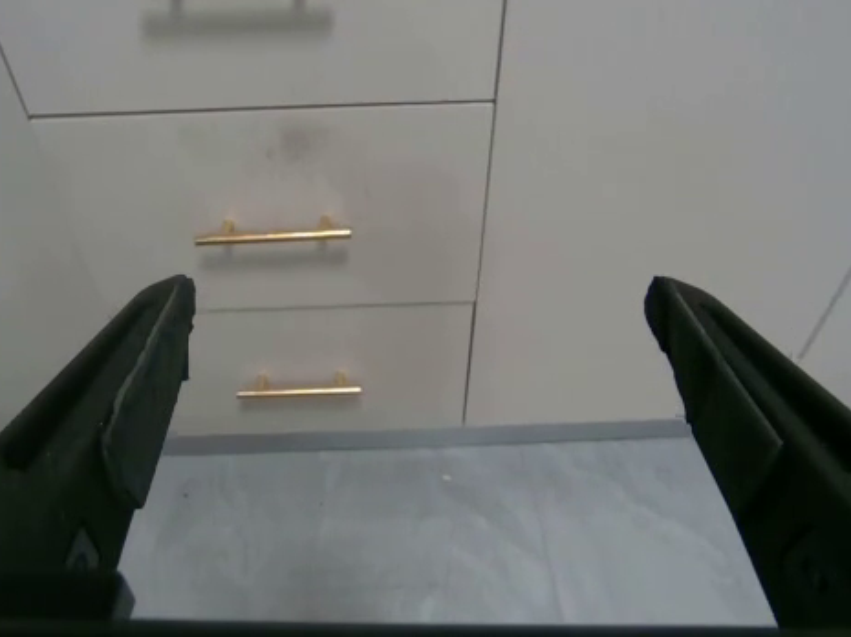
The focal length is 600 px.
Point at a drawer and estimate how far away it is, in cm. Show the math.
Pixel: (119, 44)
Opposite edges: (2, 45), (498, 45)
Size in the image = 498 - 2 = 496 px
Physical size ≈ 39.1 cm
Depth = focal length * physical size / size in the image = 600 * 39.1 / 496 = 47.3 cm
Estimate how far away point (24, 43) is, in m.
0.468
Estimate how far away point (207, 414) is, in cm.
74.3
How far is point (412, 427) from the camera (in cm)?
76.9
